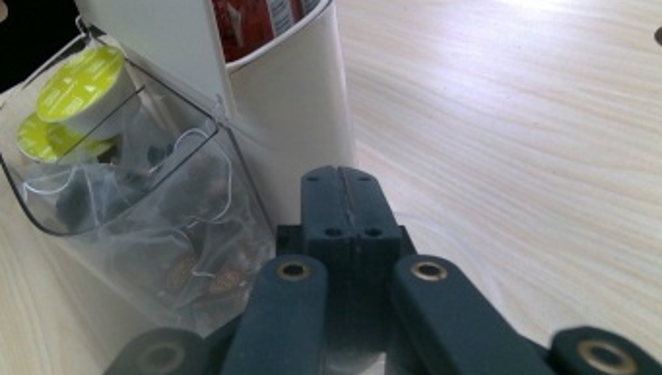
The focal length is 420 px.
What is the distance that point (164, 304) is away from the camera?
0.637ft

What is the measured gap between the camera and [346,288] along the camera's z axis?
8.3cm

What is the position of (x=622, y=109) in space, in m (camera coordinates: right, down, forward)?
(0.189, -0.051, 0.287)

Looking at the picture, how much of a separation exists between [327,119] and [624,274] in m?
0.163

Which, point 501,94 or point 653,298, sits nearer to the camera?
point 653,298

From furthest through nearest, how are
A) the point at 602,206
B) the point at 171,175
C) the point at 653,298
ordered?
the point at 602,206 > the point at 653,298 > the point at 171,175

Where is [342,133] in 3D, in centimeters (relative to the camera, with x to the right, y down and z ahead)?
(0.5, -2.7, 20.6)

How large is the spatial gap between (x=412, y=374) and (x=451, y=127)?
25.3 centimetres

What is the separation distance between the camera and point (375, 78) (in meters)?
0.358

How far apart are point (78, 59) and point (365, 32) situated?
270 mm

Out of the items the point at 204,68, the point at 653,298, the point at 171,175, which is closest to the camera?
the point at 204,68

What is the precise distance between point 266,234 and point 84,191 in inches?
3.42

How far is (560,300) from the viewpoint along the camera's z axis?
0.213m

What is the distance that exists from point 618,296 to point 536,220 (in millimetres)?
51

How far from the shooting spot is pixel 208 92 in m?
0.149

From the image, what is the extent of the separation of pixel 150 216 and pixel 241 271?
0.055m

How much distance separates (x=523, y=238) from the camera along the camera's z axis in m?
0.238

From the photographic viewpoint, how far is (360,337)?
0.086 metres

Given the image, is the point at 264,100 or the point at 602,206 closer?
the point at 264,100

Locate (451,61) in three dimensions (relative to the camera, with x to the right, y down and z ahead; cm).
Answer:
(9.9, -10.5, 35.6)

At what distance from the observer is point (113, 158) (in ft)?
0.720

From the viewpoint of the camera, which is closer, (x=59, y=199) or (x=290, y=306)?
(x=290, y=306)

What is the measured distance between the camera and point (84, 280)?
0.878 feet
